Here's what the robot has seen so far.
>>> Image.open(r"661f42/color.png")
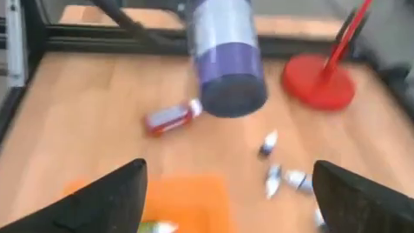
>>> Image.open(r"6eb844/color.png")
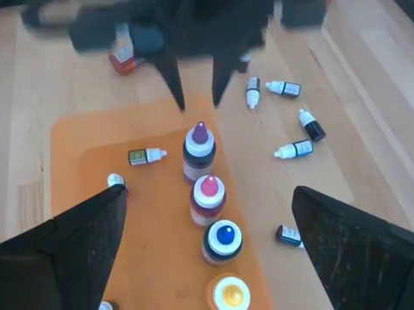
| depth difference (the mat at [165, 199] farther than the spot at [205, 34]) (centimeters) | 17.5 |
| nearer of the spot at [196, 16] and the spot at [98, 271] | spot at [98, 271] |
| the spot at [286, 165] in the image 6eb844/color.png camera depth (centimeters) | 37.2 |
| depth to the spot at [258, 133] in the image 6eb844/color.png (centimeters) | 39.0 |
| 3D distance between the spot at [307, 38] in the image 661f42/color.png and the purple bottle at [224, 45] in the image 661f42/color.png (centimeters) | 60.9 |
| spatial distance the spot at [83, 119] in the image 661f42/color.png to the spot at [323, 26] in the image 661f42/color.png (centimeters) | 62.9 |
